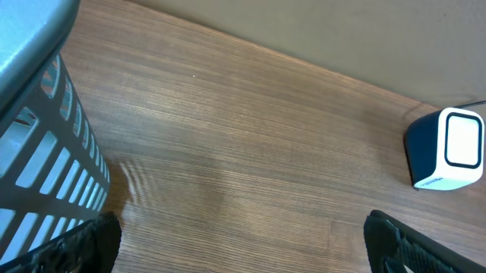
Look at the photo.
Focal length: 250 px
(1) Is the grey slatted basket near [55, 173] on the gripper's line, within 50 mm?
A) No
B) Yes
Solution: A) No
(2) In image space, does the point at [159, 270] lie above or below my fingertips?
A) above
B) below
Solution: B) below
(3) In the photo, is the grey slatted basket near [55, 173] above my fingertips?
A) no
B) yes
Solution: B) yes
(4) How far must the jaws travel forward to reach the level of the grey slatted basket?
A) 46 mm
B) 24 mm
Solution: A) 46 mm
